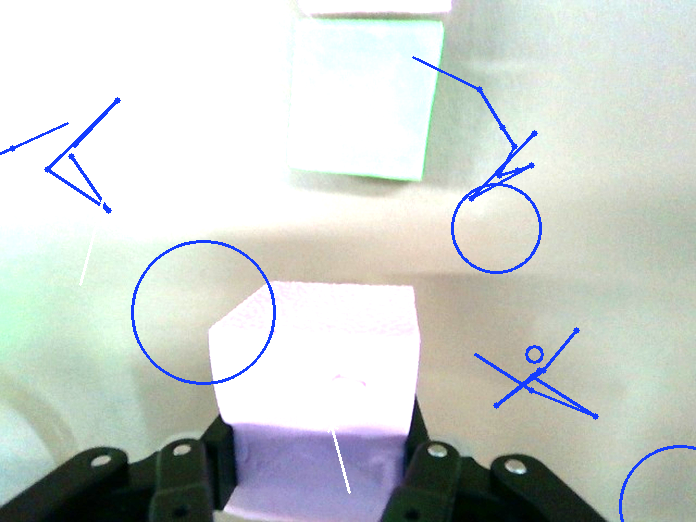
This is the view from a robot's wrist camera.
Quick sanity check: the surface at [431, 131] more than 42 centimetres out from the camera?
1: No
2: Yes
1
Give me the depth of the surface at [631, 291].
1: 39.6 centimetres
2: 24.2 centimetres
2
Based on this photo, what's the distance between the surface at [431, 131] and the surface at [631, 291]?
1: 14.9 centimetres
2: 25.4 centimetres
1
